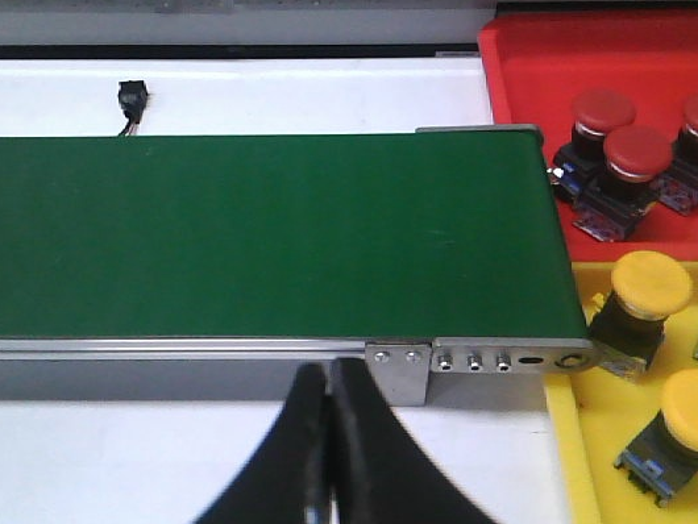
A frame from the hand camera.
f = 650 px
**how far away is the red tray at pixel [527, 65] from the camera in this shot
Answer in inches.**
21.7 inches.

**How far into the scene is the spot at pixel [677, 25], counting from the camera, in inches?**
20.9 inches.

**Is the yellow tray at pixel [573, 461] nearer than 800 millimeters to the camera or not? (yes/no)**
Yes.

